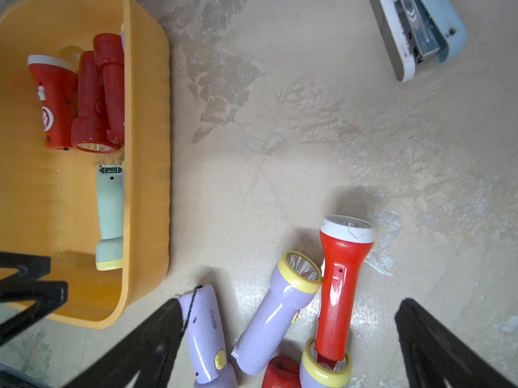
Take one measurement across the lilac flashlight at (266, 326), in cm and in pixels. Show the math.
Actual size ≈ 12.9 cm
Edge pixels: (241, 369), (308, 258)
Size in pixels = sqrt((308 - 241)^2 + (369 - 258)^2) = 130 px
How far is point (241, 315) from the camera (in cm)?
26.5
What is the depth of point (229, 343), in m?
0.271
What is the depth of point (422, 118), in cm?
20.8
